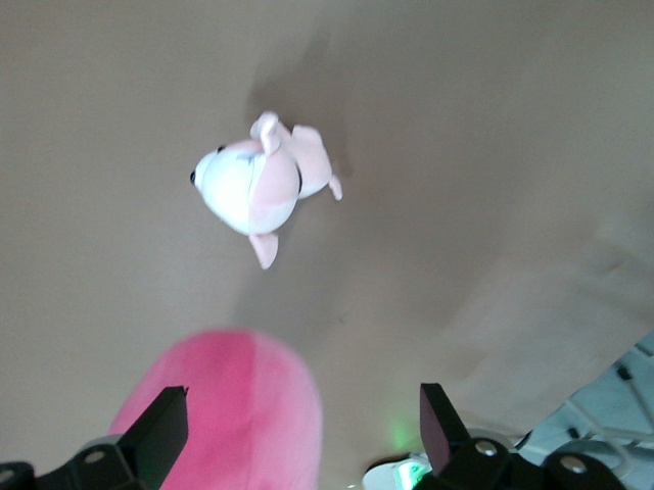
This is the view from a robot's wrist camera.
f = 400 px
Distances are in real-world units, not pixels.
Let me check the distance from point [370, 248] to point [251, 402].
Roughly 18.0 inches

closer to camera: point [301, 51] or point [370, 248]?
Point [301, 51]

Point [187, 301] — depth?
Roughly 27.2 inches

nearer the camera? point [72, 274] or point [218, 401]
Point [218, 401]

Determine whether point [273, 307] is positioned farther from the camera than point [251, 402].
Yes

